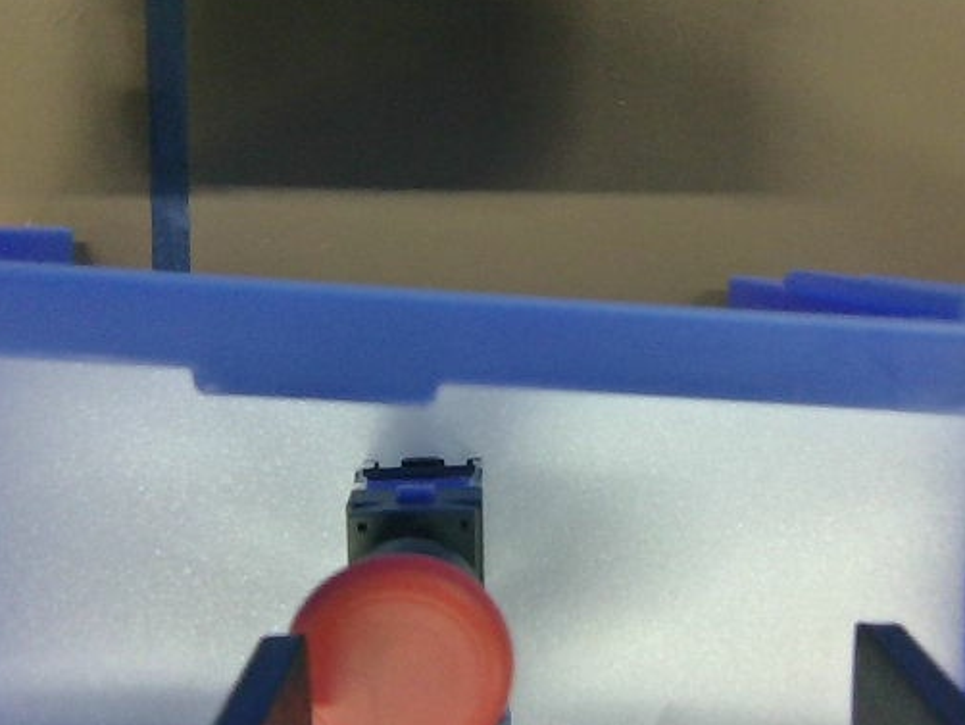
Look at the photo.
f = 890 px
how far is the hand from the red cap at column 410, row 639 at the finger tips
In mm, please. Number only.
30
